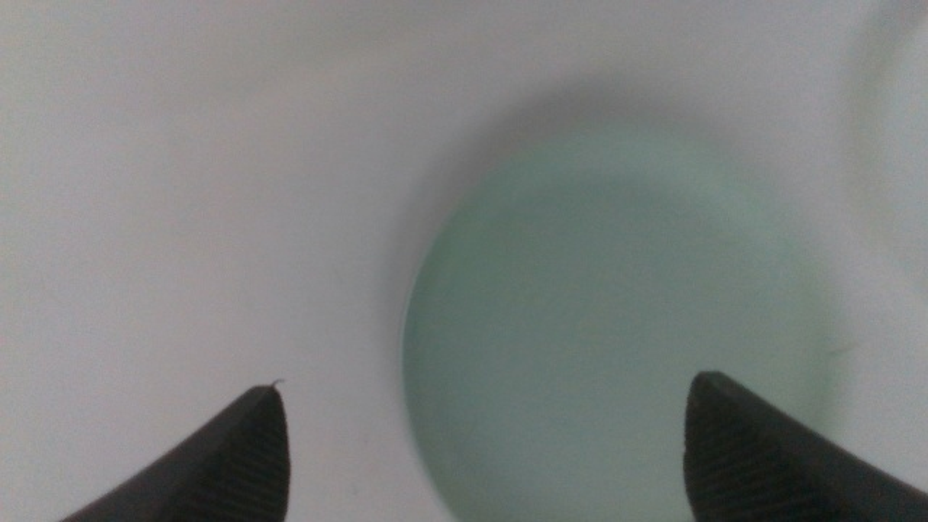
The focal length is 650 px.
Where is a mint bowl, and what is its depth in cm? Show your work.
Position in the image: (615, 321)
Edge pixels: (406, 322), (830, 322)
Span in pixels = 830 - 406 = 424 px
Actual span ≈ 19.5 cm
Distance = focal length × actual span / span in pixels = 650 × 19.5 / 424 = 29.9 cm
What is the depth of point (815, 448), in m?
0.088
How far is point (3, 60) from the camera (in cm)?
27.0
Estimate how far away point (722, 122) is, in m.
0.312
